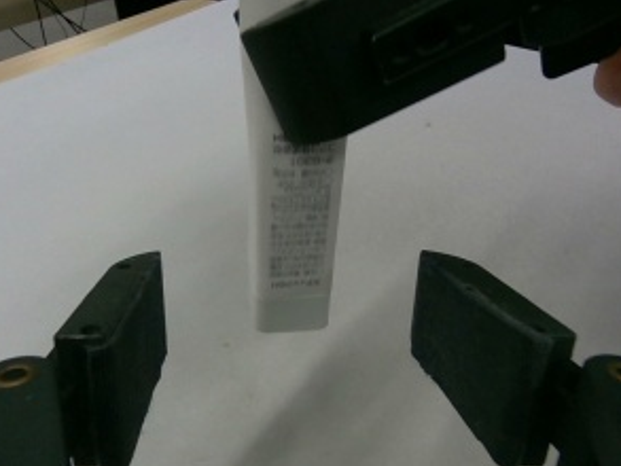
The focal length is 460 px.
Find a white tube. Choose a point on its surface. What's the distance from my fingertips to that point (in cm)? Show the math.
Where the fingertips would meet: pixel (290, 282), depth ≈ 11.4 cm
White tube: pixel (297, 172), depth ≈ 9.5 cm
Ahead = object depth - fingertip depth = 9.5 - 11.4 = -1.9 cm
Right of the fingertips ≈ 0.0 cm
Down from the fingertips ≈ -2.4 cm
Total distance = sqrt(ahead^2 + right^2 + down^2) = sqrt((-1.9)^2 + 0.0^2 + (-2.4)^2) = 3.1 cm
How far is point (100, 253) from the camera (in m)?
0.213
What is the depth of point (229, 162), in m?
0.265
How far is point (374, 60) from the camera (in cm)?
7.6
